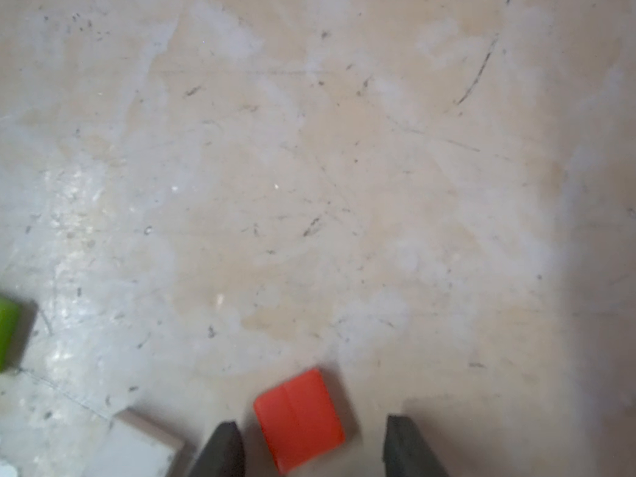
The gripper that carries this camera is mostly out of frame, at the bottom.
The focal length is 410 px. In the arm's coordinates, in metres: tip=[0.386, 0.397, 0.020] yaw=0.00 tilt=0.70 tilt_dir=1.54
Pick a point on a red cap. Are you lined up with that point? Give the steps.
Red cap: pixel (299, 420)
Going straight down, the gripper lands at: (313, 454)
Gap right in the image ≈ -0.003 m
Gap up in the image ≈ 0.007 m
Image right, in the arm's axes = (cos(yaw), sin(yaw)) = (cos(0.00), sin(0.00)) = (1.000, 0.000)
Image up, in the arm's axes = (-sin(yaw), cos(yaw)) = (0.000, 1.000)
Move = gap right * image right + gap up * image up = -0.003 * (1.000, 0.000) + 0.007 * (0.000, 1.000) = (-0.003, 0.007) m
Target = tip + move = (0.386, 0.397) + (-0.003, 0.007) = (0.383, 0.404) m
Distance to move = sqrt((-0.003)^2 + 0.007^2) = 0.008 m
Lined up (within 0.02 m)? 0.008 < 0.02, so yes
